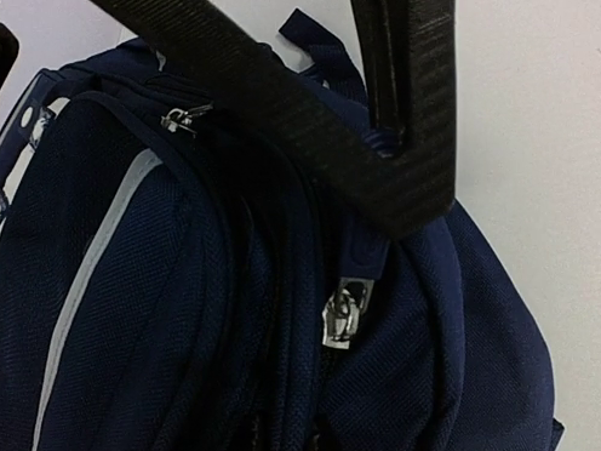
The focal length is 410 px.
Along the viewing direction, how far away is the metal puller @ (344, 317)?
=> It's about 9.9 cm away.
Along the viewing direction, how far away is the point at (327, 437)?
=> It's about 8.2 cm away.
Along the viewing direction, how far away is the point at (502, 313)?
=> It's about 13.2 cm away.
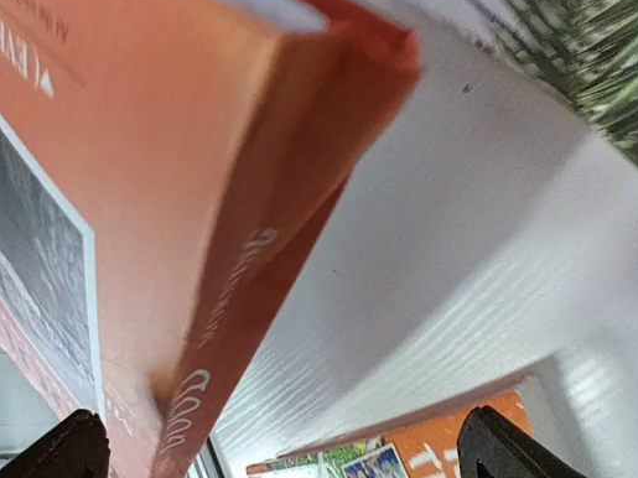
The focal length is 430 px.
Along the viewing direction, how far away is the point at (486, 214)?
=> It's about 16.9 cm away.
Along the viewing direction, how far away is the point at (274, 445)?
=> It's about 26.7 cm away.
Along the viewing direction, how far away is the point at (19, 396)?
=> It's about 170.6 cm away.
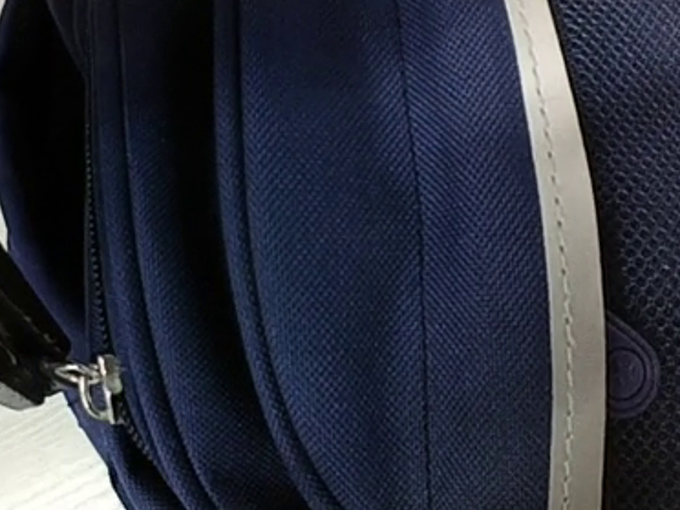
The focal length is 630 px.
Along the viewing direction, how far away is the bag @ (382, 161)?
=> It's about 10.3 cm away.
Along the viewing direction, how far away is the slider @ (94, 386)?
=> It's about 11.2 cm away.
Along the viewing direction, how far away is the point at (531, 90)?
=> It's about 9.6 cm away.
